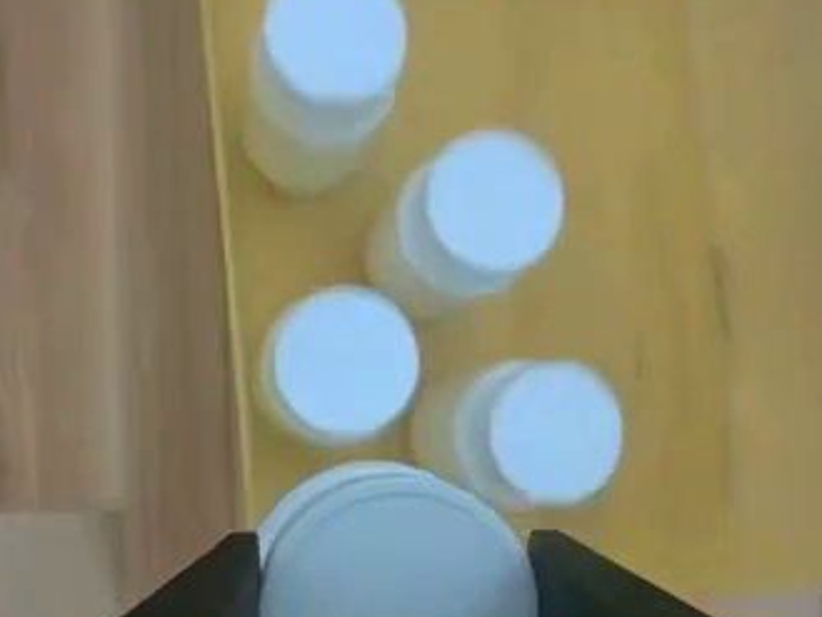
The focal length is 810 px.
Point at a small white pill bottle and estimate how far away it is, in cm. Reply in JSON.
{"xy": [333, 31], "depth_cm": 19.9}
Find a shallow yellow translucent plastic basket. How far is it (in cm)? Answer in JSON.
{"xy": [678, 73], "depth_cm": 29.1}
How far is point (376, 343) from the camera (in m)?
0.200
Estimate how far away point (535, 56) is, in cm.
28.3
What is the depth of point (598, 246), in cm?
28.6
